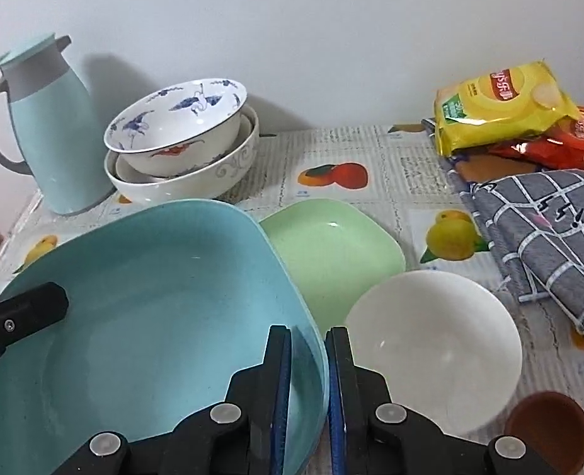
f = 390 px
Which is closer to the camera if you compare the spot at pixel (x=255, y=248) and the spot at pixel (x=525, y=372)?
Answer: the spot at pixel (x=255, y=248)
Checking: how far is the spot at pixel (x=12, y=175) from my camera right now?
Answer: roughly 598 millimeters
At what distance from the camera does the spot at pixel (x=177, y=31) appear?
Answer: roughly 454 millimeters
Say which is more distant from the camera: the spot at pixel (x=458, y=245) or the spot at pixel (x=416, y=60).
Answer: the spot at pixel (x=416, y=60)
